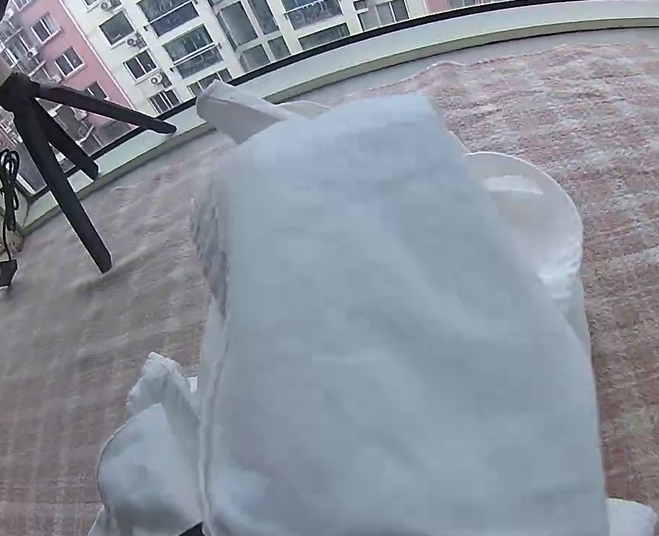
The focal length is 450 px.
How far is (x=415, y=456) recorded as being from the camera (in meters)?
0.058

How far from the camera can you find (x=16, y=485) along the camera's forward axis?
28.7cm

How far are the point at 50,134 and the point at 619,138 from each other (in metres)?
0.486

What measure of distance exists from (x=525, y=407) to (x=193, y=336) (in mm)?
276

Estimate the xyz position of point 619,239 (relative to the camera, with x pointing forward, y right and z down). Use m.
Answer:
(0.243, 0.184, -0.024)

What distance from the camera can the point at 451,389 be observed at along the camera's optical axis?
0.210 feet

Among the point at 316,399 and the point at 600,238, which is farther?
the point at 600,238

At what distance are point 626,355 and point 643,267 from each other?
65mm

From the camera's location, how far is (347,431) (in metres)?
0.060

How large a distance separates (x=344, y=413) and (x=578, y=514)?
4.1 cm

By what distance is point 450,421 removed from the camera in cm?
6.1

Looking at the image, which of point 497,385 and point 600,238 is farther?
point 600,238

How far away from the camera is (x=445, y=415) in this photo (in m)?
0.062

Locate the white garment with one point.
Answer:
(382, 395)

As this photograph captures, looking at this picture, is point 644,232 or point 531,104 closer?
point 644,232

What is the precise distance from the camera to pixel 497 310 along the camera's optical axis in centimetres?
7.1

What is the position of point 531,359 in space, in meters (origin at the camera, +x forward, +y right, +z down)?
(0.066, 0.033, 0.014)

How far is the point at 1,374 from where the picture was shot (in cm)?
39.0
